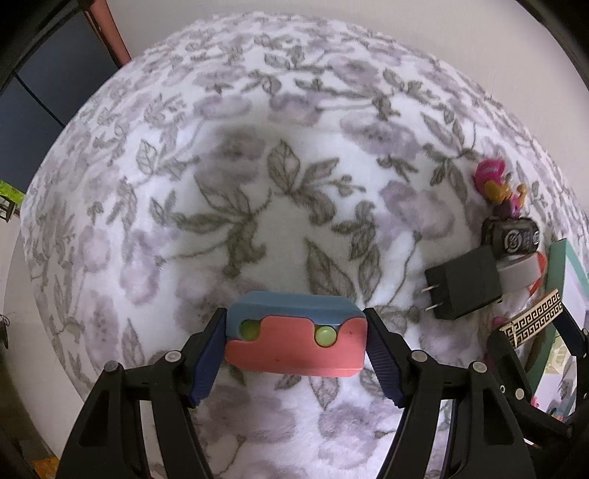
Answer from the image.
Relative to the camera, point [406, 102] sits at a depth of 19 cm.
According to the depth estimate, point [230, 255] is 15 cm from the camera.
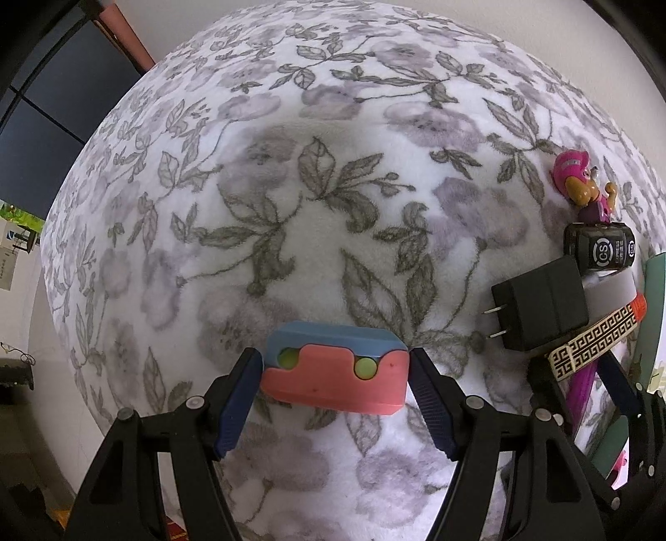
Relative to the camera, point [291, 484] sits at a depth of 12 cm.
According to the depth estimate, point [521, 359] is 12 cm from the camera.
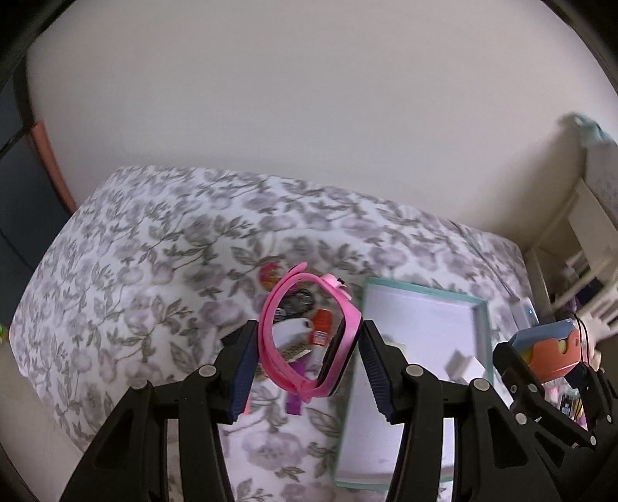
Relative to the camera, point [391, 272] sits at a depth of 39 cm.
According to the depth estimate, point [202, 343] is 30 cm from the camera.
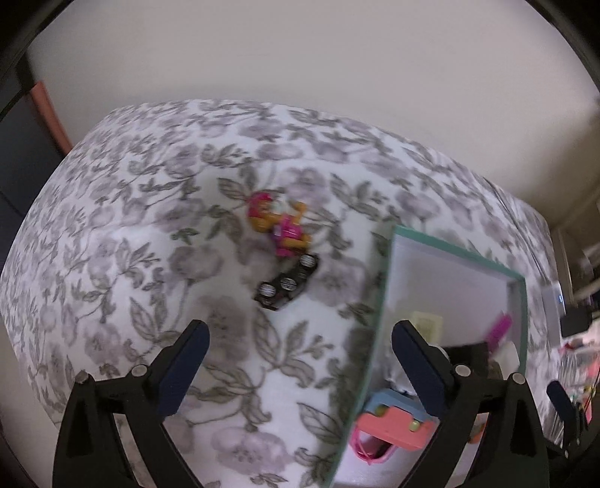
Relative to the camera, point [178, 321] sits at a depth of 21 cm.
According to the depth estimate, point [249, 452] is 16 cm from the camera.
